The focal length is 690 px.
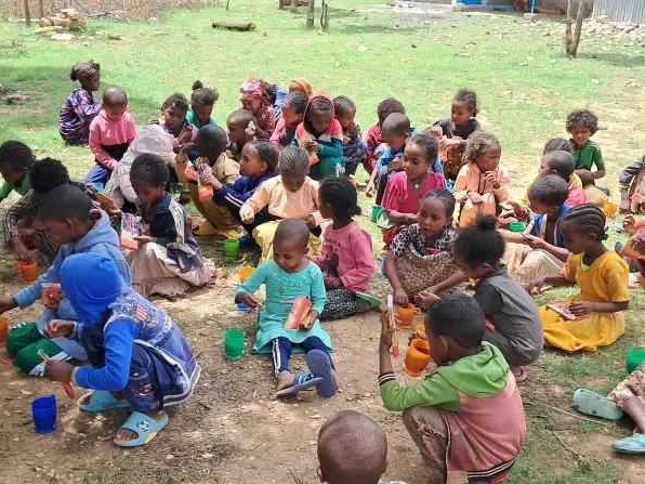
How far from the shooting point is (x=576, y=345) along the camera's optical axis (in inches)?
202

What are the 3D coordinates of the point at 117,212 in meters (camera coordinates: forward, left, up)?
(6.23, 1.85, 0.26)

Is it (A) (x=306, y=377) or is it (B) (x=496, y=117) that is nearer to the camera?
(A) (x=306, y=377)

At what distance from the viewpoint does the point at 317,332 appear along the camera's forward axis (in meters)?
4.95

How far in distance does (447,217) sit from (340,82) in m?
9.61

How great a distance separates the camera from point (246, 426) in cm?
420

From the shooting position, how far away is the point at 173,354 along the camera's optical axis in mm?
3987

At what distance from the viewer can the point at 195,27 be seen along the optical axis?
21993 mm

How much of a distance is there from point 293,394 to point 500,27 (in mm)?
22026

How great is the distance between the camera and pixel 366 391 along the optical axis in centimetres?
462

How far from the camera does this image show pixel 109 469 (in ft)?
12.2

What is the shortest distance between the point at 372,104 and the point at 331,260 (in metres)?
7.50

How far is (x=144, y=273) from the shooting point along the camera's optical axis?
5.83 metres

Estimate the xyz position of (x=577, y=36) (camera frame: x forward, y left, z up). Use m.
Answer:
(17.30, -6.43, 5.19)

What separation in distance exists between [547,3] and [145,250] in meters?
26.3

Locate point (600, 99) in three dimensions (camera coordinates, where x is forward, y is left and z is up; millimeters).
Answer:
(13605, -5512, 2836)

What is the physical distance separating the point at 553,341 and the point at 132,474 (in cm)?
315

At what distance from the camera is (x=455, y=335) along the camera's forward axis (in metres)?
3.36

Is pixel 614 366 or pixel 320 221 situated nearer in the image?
pixel 614 366

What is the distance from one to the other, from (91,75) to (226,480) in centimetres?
705

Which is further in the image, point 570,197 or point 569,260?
point 570,197

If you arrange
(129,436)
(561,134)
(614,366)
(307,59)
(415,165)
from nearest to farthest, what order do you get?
(129,436), (614,366), (415,165), (561,134), (307,59)

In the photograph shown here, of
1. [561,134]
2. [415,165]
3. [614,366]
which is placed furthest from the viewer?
[561,134]
